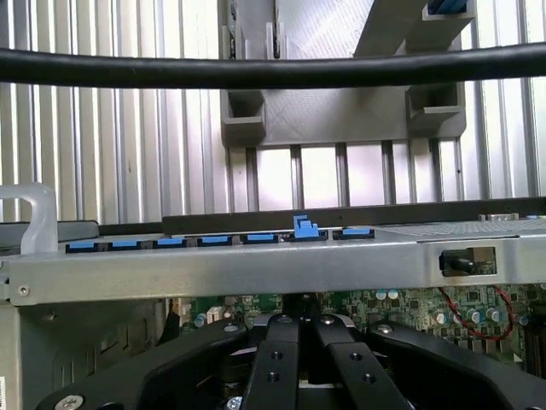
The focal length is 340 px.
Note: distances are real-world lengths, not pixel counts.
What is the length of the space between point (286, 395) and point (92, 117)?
31.7cm

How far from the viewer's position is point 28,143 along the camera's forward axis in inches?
12.18

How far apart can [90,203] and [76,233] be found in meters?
0.05

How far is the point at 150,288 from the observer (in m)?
0.12

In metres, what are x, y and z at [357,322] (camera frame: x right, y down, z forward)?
(0.068, 0.090, 0.267)

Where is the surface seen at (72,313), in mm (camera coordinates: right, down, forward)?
(-97, 51, 162)

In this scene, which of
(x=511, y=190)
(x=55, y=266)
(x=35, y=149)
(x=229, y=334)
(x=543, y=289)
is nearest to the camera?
(x=229, y=334)

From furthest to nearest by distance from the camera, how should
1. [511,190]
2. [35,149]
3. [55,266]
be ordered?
[35,149] → [511,190] → [55,266]

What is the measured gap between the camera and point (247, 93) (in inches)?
10.26

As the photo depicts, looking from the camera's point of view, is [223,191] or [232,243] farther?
[223,191]

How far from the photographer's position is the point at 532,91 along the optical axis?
28.5 cm

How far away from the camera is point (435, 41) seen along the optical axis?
27.1 centimetres

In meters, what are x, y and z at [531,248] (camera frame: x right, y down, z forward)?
(0.091, 0.014, 0.116)

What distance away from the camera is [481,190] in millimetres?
285

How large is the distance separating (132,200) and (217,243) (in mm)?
189

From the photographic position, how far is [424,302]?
26.5 cm

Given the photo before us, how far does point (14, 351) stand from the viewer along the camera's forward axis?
13.1 centimetres

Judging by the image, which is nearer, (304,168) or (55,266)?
(55,266)

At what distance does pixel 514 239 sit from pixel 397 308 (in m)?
0.17

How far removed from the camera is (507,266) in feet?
0.39

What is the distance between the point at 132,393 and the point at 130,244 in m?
0.08

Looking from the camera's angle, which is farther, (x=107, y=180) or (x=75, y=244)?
(x=107, y=180)

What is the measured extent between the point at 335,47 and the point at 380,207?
0.14 m
